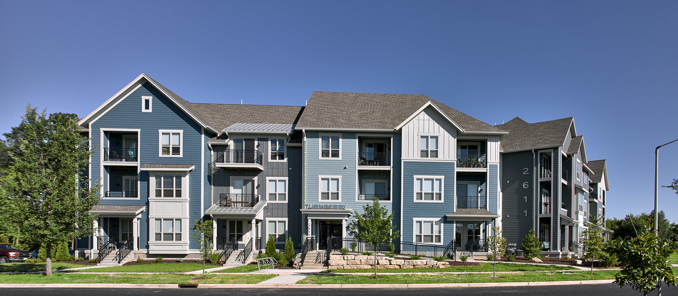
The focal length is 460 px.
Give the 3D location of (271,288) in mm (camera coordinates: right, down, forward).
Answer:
(-2835, 5905, 19375)

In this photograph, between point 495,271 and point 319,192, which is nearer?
point 495,271

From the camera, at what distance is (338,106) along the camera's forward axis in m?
35.6

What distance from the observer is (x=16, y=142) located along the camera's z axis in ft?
161

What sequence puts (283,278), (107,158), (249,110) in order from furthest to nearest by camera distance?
1. (249,110)
2. (107,158)
3. (283,278)

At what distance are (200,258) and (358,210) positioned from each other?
10.8 m

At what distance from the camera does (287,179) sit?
32906 mm

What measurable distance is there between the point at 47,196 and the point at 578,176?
39590mm

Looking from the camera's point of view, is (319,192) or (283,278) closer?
(283,278)

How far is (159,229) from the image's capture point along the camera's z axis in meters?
30.0

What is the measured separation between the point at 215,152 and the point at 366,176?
11.0 m

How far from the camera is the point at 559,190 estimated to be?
34.9m

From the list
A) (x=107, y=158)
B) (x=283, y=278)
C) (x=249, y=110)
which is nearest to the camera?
(x=283, y=278)

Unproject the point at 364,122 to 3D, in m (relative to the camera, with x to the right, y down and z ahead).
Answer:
(1.83, -1.82, 32.84)

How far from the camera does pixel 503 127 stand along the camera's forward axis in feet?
136

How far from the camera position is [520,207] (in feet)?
116

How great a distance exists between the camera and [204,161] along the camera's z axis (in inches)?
1233

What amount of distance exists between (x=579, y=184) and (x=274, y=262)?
27754 mm

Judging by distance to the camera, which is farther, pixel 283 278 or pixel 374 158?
pixel 374 158

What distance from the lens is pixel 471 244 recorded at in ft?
103

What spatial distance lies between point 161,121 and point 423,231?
19386mm

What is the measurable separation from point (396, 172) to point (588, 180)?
26.5 m

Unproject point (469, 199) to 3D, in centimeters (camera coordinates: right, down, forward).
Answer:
(962, 379, 3384)
